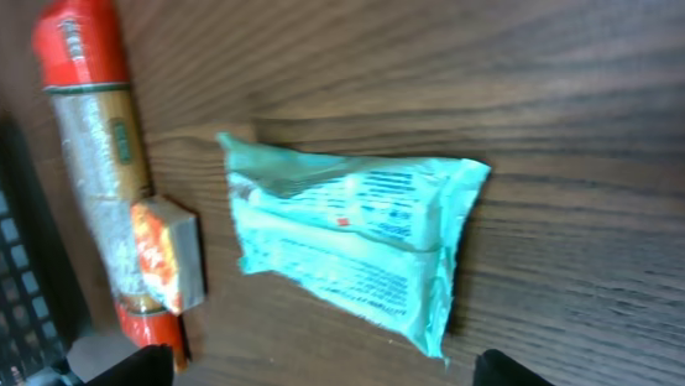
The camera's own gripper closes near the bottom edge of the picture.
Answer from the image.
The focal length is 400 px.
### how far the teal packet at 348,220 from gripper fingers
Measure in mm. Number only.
73

